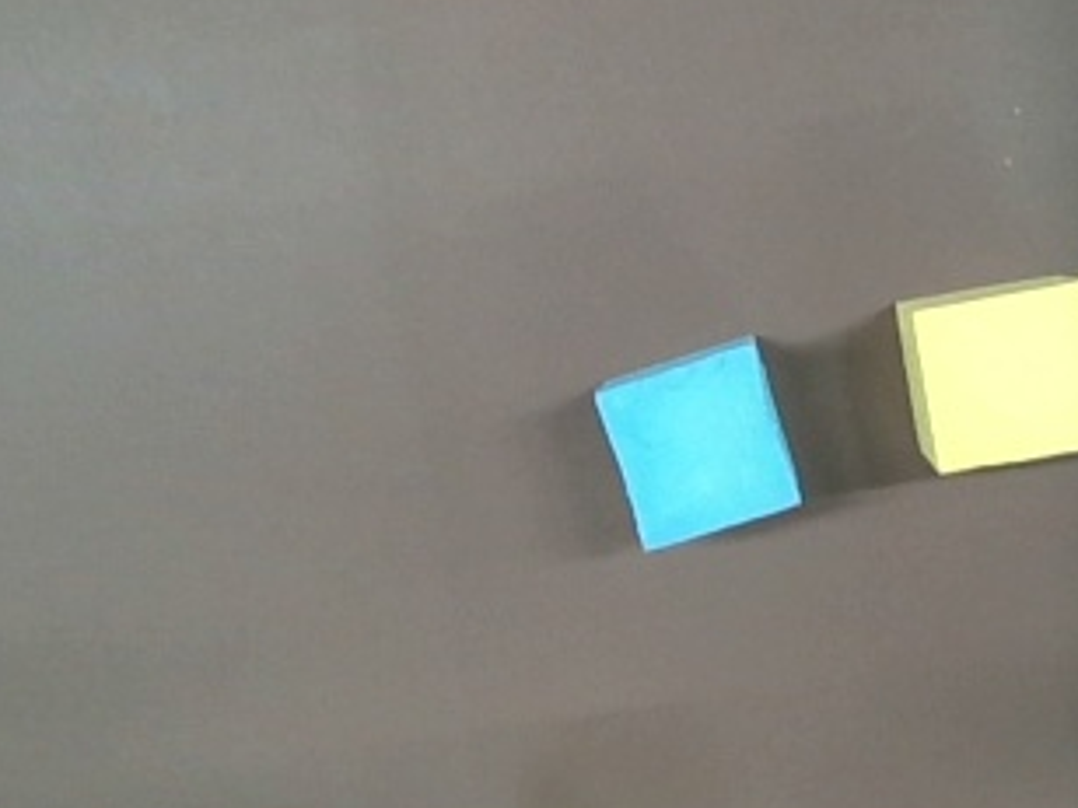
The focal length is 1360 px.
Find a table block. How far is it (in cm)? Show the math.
Position in the image: (1006, 365)
Opposite edges: (994, 289), (1022, 459)
Size in pixels = sqrt((1022 - 994)**2 + (459 - 289)**2) = 172 px
Physical size ~ 6.0 cm
Depth = focal length * physical size / size in pixels = 1360 * 6.0 / 172 = 47.4 cm
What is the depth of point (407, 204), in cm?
53.1
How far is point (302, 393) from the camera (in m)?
0.544
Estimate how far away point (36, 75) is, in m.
0.526
